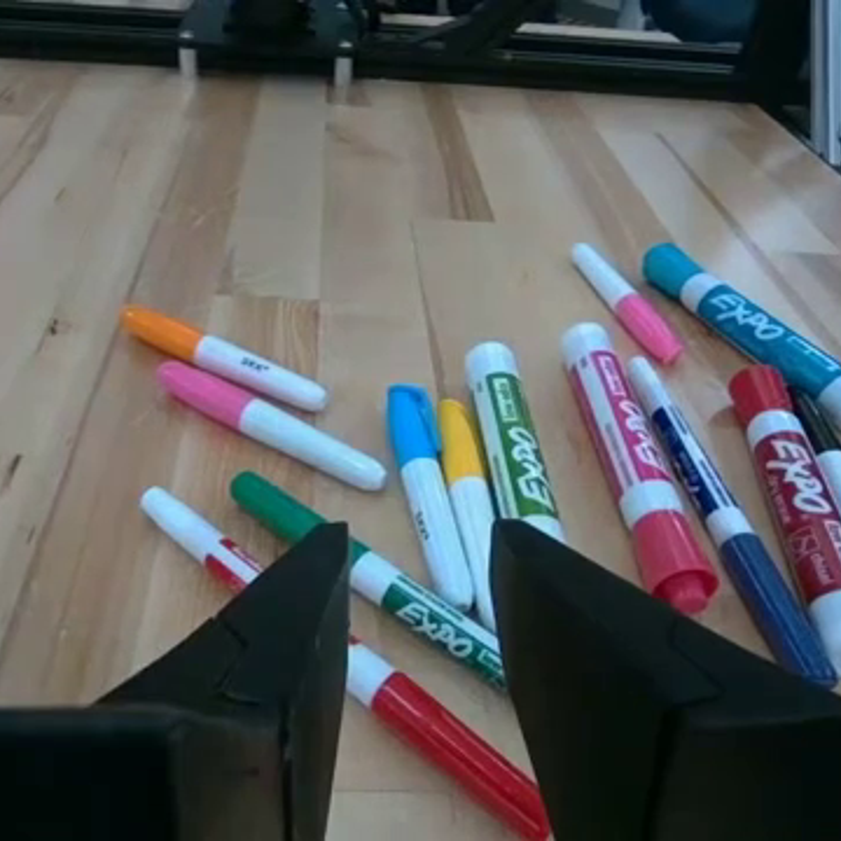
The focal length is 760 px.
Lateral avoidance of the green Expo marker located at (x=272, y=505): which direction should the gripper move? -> Right.
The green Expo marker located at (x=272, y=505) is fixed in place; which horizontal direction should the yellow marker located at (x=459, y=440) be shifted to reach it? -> Left.
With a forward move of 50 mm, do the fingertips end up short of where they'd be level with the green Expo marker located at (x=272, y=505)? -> Yes.
